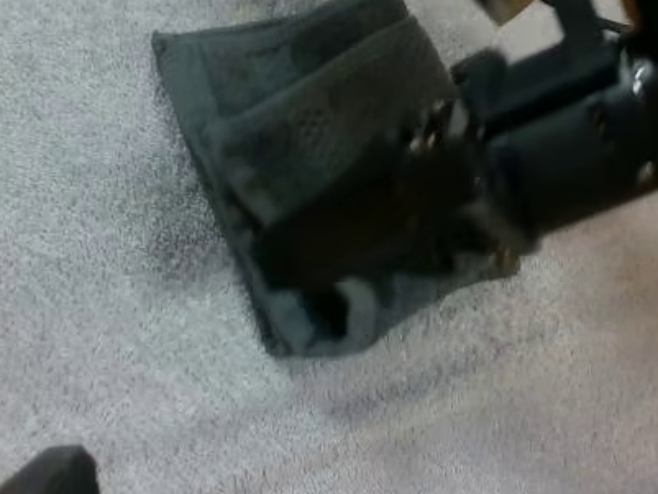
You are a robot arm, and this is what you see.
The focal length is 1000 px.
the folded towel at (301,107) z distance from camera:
0.460 meters.
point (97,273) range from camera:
0.407 meters.
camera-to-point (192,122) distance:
0.441 meters.
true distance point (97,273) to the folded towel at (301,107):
0.122 meters.
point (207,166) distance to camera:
0.438 meters.
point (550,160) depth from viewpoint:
0.326 meters.
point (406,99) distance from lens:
0.484 meters.
